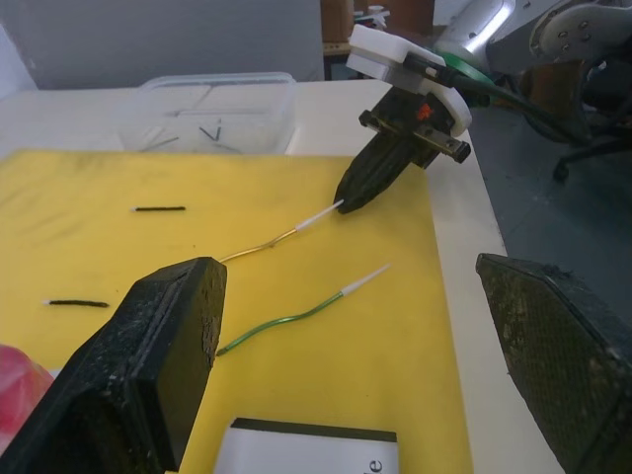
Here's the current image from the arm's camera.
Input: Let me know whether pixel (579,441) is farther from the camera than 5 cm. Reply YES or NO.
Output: YES
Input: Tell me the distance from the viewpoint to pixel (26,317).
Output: 26.7 cm
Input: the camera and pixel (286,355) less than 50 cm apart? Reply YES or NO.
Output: YES
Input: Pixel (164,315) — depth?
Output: 6.6 cm
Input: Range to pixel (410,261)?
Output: 28.7 cm
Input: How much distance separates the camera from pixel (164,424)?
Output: 6.0 cm
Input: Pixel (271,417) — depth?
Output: 20.6 cm
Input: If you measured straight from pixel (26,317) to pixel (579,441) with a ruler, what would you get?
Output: 32.3 cm
